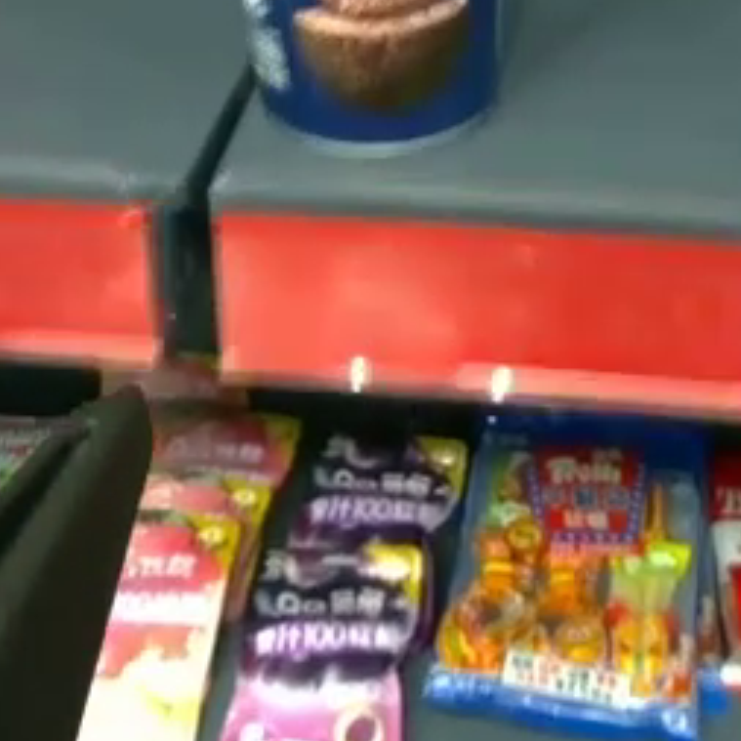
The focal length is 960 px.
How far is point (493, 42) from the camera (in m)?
0.24
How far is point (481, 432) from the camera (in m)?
0.68
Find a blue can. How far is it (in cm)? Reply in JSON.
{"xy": [370, 30], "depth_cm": 22.2}
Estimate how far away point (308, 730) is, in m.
0.56
